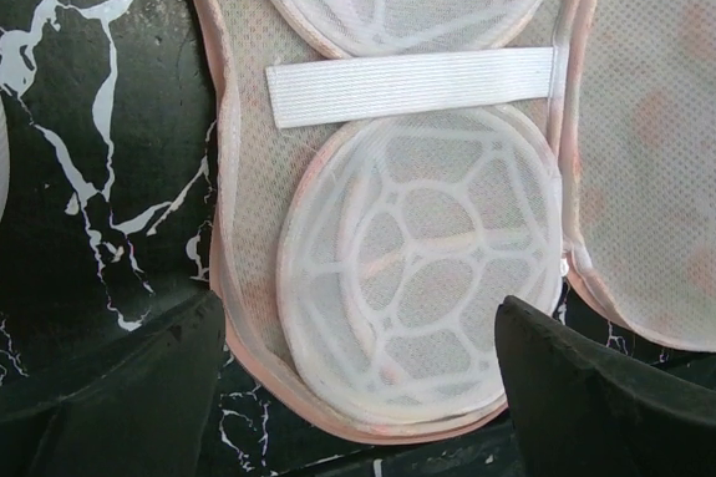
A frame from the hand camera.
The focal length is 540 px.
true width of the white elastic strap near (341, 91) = 0.8 in
